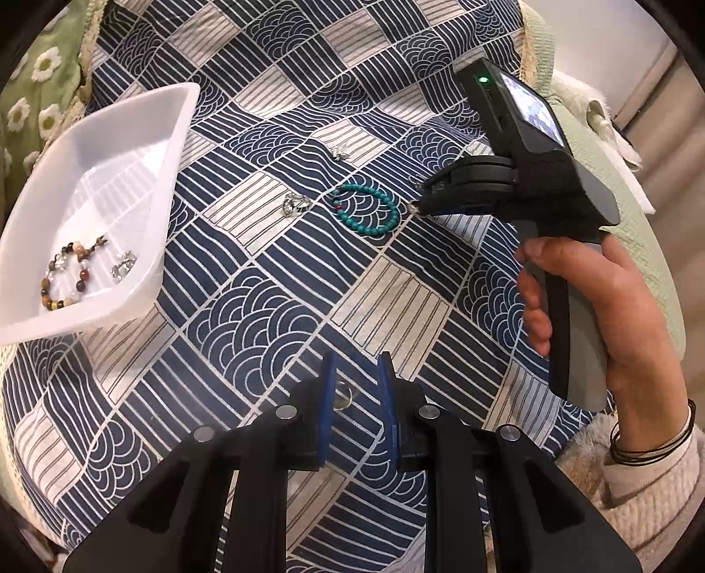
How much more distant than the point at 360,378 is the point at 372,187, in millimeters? 81 mm.
